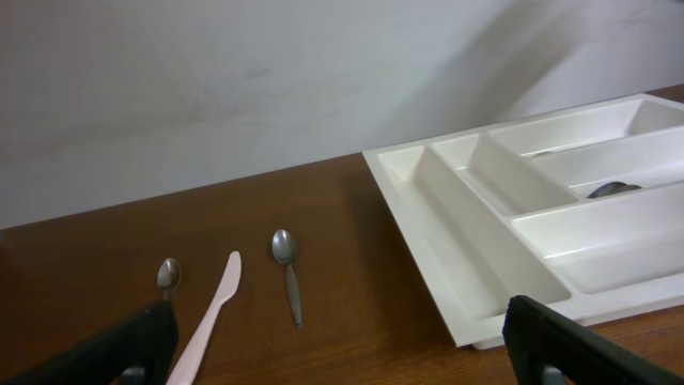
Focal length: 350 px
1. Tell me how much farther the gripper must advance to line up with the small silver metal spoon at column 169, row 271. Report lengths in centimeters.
It's 24.7 cm.
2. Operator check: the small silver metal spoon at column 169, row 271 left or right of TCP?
left
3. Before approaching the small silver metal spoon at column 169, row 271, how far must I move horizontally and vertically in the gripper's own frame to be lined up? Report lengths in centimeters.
You'd move 20.1 cm left and 18.4 cm down.
